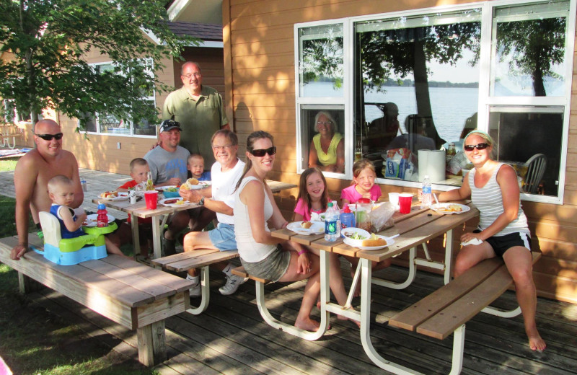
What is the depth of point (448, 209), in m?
3.553
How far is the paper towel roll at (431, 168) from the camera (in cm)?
434.8
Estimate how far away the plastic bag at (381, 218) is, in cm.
314.3
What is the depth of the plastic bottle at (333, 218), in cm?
288.1
